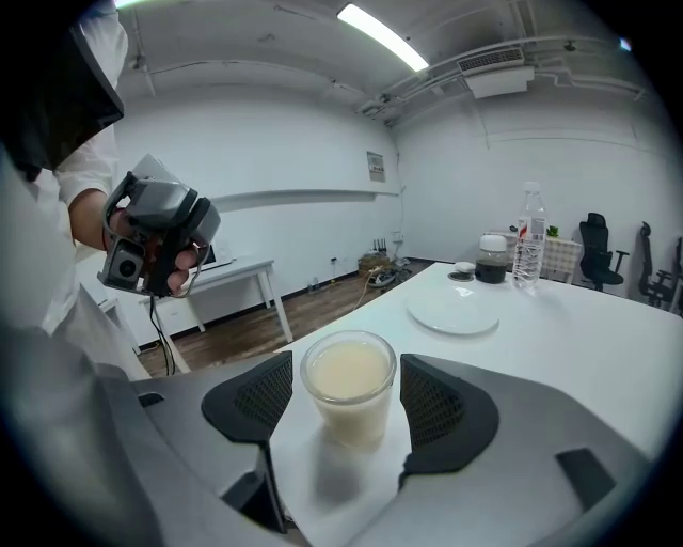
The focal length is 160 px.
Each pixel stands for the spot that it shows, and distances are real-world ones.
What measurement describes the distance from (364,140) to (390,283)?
95.67 inches

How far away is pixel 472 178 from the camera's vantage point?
192.9cm

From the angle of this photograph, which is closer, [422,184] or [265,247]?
[265,247]

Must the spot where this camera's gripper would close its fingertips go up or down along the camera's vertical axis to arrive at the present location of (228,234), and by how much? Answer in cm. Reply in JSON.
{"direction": "up", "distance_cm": 50.8}

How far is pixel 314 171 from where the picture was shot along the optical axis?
194.9 cm

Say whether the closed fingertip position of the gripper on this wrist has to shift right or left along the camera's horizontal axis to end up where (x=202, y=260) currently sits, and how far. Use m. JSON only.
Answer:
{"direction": "left", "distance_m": 0.120}

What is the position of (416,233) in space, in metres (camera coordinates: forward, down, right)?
(3.076, -0.822, 1.512)

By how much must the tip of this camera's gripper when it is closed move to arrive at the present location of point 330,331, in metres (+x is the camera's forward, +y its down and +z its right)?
(0.132, 0.036, -0.012)

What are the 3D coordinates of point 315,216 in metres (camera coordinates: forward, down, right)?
(2.195, -0.813, -0.388)

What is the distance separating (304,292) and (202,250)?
2.30 m

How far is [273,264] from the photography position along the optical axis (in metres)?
2.01

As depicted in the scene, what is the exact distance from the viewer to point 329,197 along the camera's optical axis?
2.24 metres

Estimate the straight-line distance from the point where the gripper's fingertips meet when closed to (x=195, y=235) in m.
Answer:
0.12

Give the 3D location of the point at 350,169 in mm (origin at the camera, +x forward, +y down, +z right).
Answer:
(2252, -1623, 122)

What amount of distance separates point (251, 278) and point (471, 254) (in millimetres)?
3402

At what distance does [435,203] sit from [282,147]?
2.63 meters

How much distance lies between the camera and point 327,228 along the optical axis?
2.34m

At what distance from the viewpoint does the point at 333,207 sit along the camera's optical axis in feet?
7.61

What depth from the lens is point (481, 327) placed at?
6.73 inches

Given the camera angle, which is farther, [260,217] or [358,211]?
[358,211]

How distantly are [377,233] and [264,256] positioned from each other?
2.01 metres

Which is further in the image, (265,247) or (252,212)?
(265,247)

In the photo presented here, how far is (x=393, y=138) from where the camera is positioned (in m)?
2.62

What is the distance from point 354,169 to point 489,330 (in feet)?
9.01

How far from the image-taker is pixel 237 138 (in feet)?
4.32
